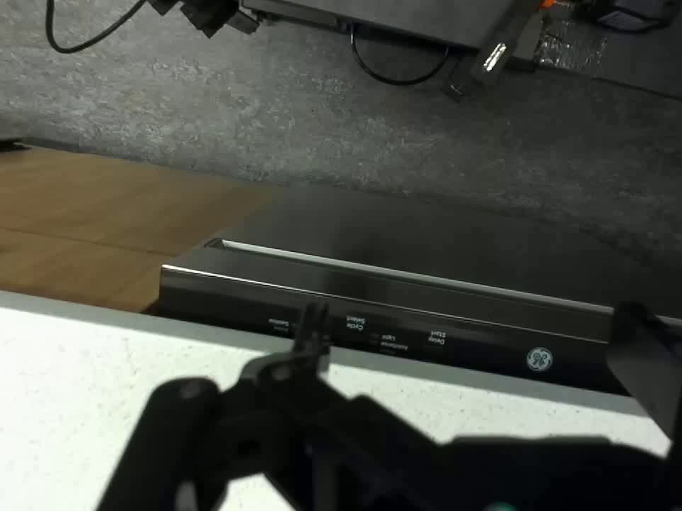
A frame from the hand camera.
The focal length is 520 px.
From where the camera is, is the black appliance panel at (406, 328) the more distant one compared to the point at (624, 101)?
no
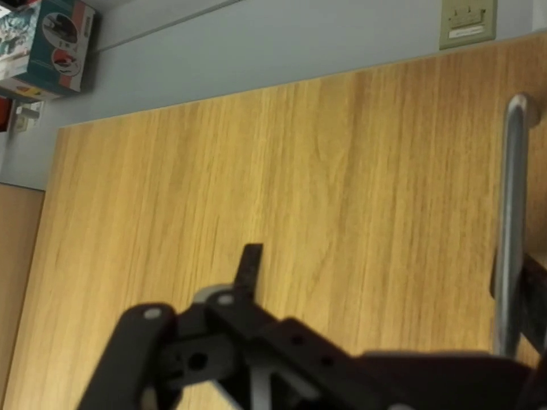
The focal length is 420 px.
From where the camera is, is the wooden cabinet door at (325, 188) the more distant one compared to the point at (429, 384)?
yes
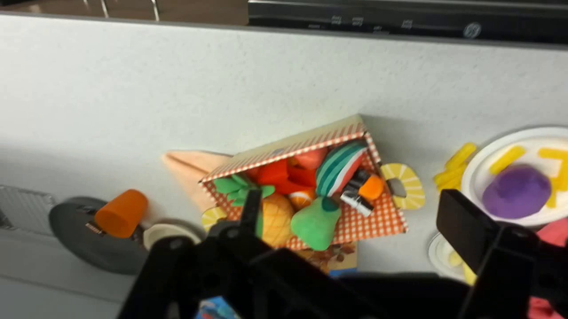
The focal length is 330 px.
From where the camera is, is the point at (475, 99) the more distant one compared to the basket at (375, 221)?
no
